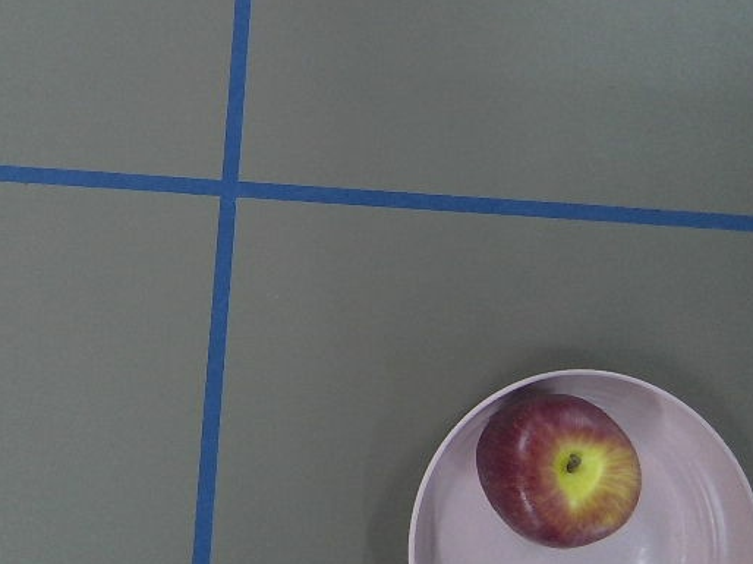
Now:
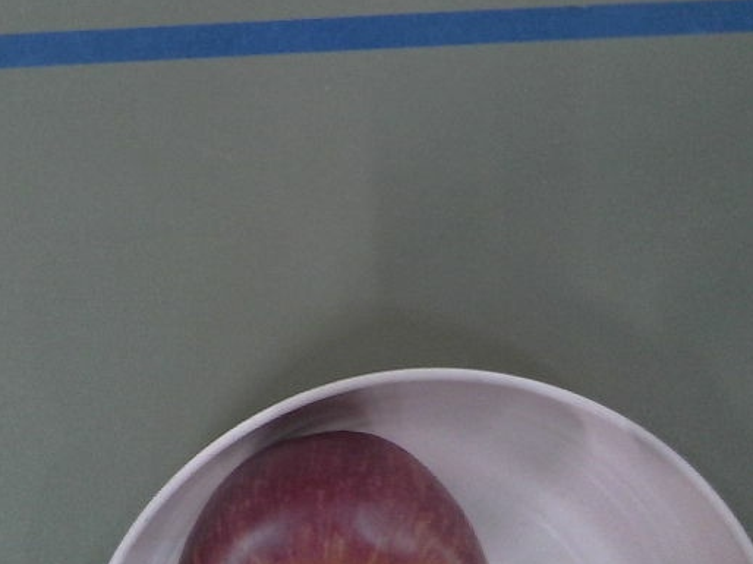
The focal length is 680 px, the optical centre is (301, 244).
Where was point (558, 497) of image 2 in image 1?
[645, 451]
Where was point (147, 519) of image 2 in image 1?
[452, 436]
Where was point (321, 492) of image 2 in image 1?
[560, 410]
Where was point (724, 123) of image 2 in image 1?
[720, 271]
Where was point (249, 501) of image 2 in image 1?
[528, 412]
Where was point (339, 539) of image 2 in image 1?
[573, 426]
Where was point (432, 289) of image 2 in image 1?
[579, 341]
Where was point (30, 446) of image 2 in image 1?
[368, 406]
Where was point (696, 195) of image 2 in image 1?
[708, 305]
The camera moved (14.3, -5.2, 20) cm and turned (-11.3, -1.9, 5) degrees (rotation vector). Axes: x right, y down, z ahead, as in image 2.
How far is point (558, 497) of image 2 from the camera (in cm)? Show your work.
Match in image 1: (645, 451)
Lens distortion: small
Without the rotation = (645, 451) rotated by (11.3, 1.9, -5) degrees = (672, 283)
Shift in y = 283 - 497 = -214 px
Pixels from centre = 283 - 244 = 39 px
Depth = (focal length * move down - pixels from centre * move ahead) / shift = (680 * (-5.2) - 39 * 20) / (-214) = (-3536 - 780) / (-214) = -4316 / (-214) = 20.2 cm
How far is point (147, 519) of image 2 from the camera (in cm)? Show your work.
Match in image 1: (452, 436)
Lens distortion: small
Without the rotation = (452, 436) rotated by (11.3, 1.9, -5) degrees = (481, 284)
Shift in x = 481 - 147 = 334 px
Pixels from centre = 481 - 301 = 180 px
Depth = (focal length * move right - pixels from centre * move ahead) / shift = (680 * 14.3 - 180 * 20) / 334 = (9724 - 3600) / 334 = 6124 / 334 = 18.3 cm
